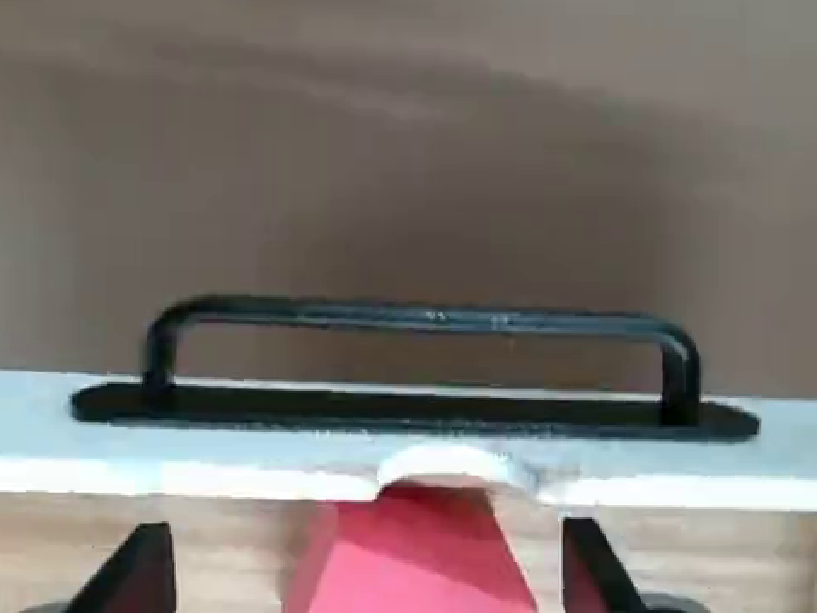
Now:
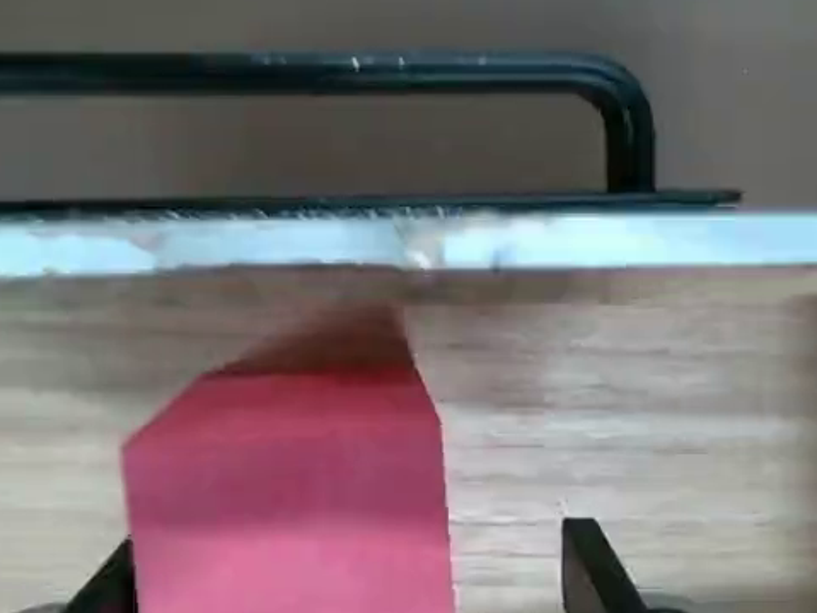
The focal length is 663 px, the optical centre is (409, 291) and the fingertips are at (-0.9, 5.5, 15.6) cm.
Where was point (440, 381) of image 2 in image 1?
[513, 520]
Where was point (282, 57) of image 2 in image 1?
[442, 314]
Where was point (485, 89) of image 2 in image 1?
[589, 336]
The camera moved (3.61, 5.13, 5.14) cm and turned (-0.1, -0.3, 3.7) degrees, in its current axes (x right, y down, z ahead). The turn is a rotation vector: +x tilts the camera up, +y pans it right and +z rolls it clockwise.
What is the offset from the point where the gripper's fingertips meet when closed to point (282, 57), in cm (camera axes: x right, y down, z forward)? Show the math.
Match in image 1: (442, 314)
Lens distortion: small
With the camera's turn undone = (442, 314) rotated by (0.1, 0.3, -3.7) degrees = (447, 311)
Disparity in y = 311 - 57 = 254 px
Pixels from centre = 311 - 291 = 20 px
Depth = (focal length * move down - pixels from centre * move ahead) / disparity = (663 * 5.13 - 20 * 5.14) / 254 = (3401.19 - 102.8) / 254 = 3298.39 / 254 = 13.0 cm
Right of the camera = (x - centre x) * depth / focal length = (282 - 409) * 13.0 / 663 = -2.5 cm
Down from the camera = (y - centre y) * depth / focal length = (57 - 291) * 13.0 / 663 = -4.6 cm
From the fingertips = (right, down, depth) - fingertips = (-2.5, -4.6, 13.0) - (-0.9, 5.5, 15.6) = (-1.6, -10.1, -2.6) cm
Would closing now pinch that exact spot? no
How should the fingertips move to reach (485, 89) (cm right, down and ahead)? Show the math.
Match in image 1: (589, 336)
Lens distortion: small
With the camera's turn undone = (589, 336) rotated by (0.1, 0.3, -3.7) degrees = (595, 323)
Disparity in y = 323 - 89 = 234 px
Pixels from centre = 323 - 291 = 32 px
Depth = (focal length * move down - pixels from centre * move ahead) / disparity = (663 * 5.13 - 32 * 5.14) / 234 = (3401.19 - 164.48) / 234 = 3236.71 / 234 = 13.8 cm
Right of the camera = (x - centre x) * depth / focal length = (485 - 409) * 13.8 / 663 = 1.6 cm
Down from the camera = (y - centre y) * depth / focal length = (89 - 291) * 13.8 / 663 = -4.2 cm
From the fingertips = (right, down, depth) - fingertips = (1.6, -4.2, 13.8) - (-0.9, 5.5, 15.6) = (2.5, -9.7, -1.8) cm
Would closing now pinch that exact spot? no
